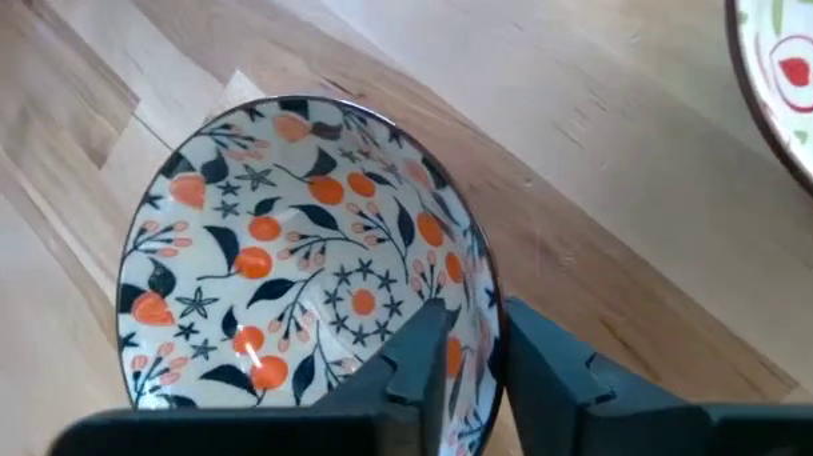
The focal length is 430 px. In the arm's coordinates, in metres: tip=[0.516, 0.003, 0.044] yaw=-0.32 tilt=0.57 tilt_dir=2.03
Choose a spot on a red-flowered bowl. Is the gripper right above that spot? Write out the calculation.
Red-flowered bowl: at (303, 228)
Spot straight below the gripper: (477, 314)
Offset right in the image ~ -0.069 m
Offset up in the image ~ 0.024 m
Image right, in the arm's axes = (cos(yaw), sin(yaw)) = (cos(-0.32), sin(-0.32)) = (0.949, -0.315)
Image up, in the arm's axes = (-sin(yaw), cos(yaw)) = (0.315, 0.949)
Move = offset right * image right + offset up * image up = -0.069 * (0.949, -0.315) + 0.024 * (0.315, 0.949) = (-0.058, 0.045) m
Goal = tip + move = (0.516, 0.003) + (-0.058, 0.045) = (0.458, 0.048) m
Length of the move = sqrt((-0.058)**2 + 0.045**2) = 0.073 m
Lined up (within 0.02 m)? 0.073 >= 0.02, so no
